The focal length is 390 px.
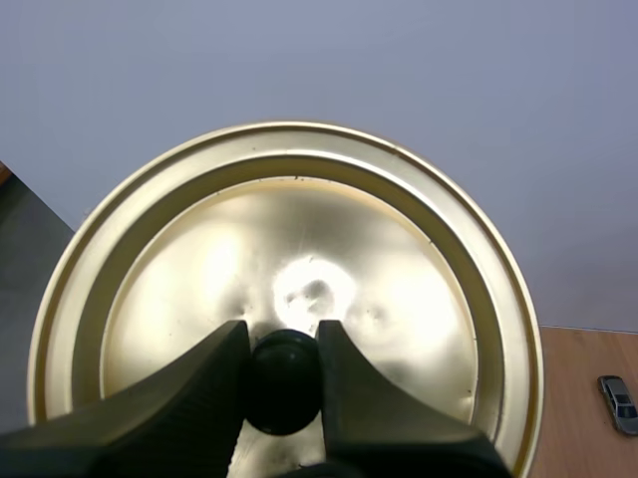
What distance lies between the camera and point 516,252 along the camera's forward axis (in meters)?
0.42

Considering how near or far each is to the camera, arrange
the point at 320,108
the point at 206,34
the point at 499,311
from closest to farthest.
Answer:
the point at 499,311 < the point at 206,34 < the point at 320,108

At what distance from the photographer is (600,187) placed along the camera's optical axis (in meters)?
0.34

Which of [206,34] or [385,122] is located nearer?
[206,34]

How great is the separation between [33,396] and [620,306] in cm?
57.5

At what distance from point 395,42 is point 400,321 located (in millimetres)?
203

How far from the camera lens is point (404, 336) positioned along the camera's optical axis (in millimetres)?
146

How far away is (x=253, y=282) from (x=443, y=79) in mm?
217

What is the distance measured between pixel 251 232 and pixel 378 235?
50 mm

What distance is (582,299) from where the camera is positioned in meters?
0.47

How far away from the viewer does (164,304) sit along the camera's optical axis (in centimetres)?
14.9

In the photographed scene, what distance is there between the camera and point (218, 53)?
287 mm

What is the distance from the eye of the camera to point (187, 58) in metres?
0.29

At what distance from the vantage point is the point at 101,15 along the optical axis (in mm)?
276

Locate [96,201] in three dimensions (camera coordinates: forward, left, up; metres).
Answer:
(0.451, 0.269, 0.043)

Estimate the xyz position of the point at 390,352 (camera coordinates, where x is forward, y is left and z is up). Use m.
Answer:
(0.145, -0.024, -0.043)

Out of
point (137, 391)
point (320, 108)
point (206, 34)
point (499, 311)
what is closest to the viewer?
point (137, 391)

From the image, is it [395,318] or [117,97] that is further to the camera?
[117,97]

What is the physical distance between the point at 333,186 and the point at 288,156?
22 mm

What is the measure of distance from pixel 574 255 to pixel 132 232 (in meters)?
0.43

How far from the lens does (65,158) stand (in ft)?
1.31

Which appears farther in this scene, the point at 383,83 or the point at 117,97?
the point at 117,97

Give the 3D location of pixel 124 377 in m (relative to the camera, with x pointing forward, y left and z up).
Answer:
(0.144, 0.076, -0.052)
